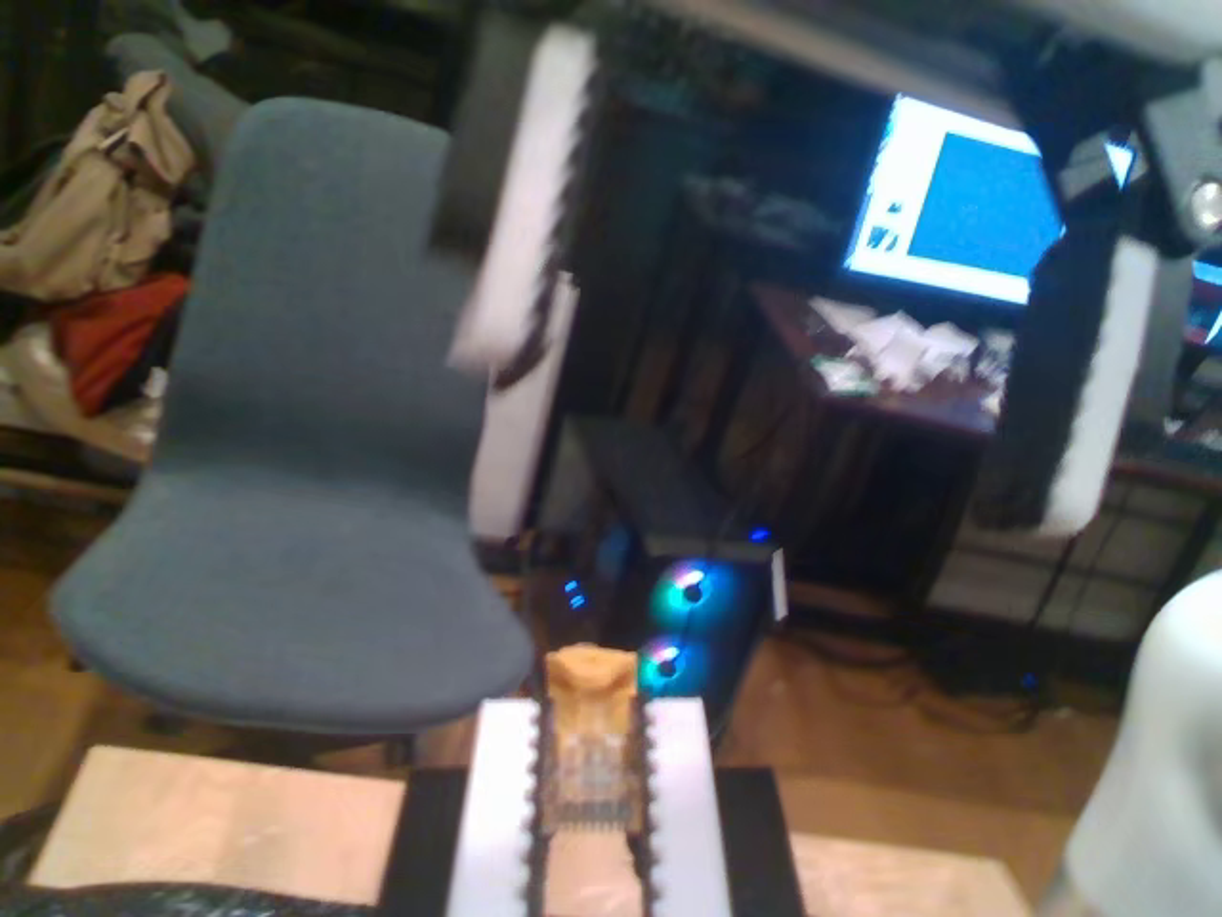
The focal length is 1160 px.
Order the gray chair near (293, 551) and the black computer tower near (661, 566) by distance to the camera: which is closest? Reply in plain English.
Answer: The gray chair is closer.
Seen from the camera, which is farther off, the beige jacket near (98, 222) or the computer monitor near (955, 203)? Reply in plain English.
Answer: Farther: the computer monitor
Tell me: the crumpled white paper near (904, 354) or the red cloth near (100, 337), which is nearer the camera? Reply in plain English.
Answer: The red cloth is nearer.
